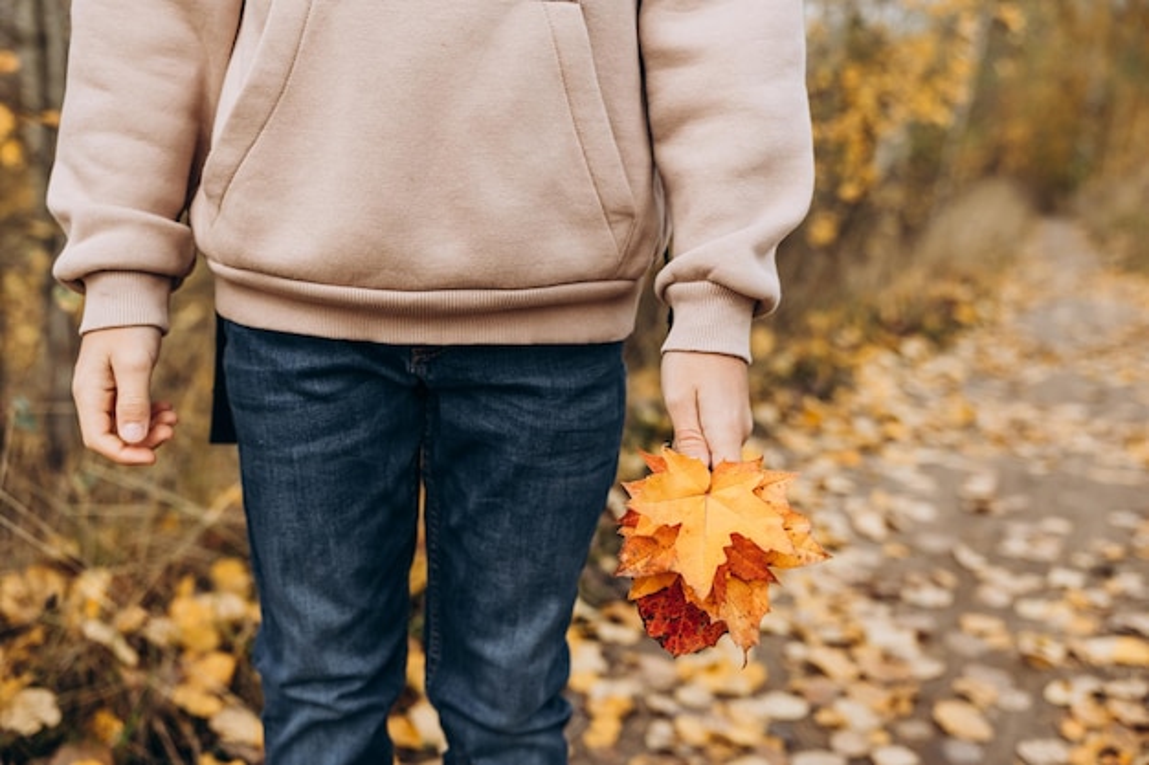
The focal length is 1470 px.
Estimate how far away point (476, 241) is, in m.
1.270
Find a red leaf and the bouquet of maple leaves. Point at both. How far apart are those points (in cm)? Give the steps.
Red leaf: at (678, 620), depth ≈ 127.5 cm
Bouquet of maple leaves: at (709, 549), depth ≈ 123.1 cm
Offset across the image ≈ 7.1 cm
Depth offset = 127.5 - 123.1 = 4.4 cm
Total distance = sqrt(offset across the image^2 + depth offset^2) = sqrt(7.1^2 + 4.4^2) = 8.4 cm
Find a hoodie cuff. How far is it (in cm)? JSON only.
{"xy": [709, 320], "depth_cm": 131.4}
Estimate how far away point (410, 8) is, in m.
1.230
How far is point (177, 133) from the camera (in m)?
1.347
